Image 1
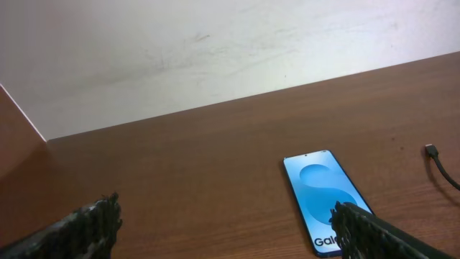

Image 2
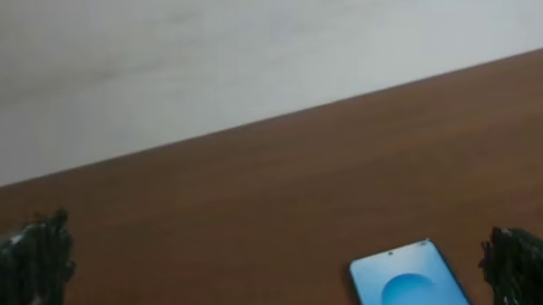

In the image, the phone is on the right.
